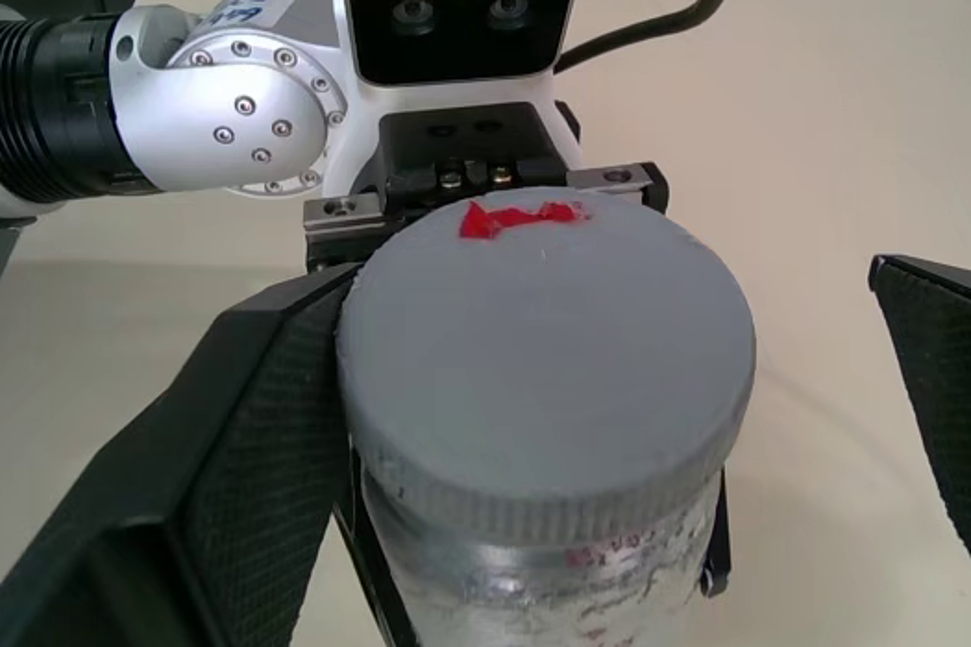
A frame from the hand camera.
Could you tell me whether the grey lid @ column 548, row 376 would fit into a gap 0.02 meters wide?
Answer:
No.
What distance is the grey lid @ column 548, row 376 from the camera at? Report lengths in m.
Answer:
0.079
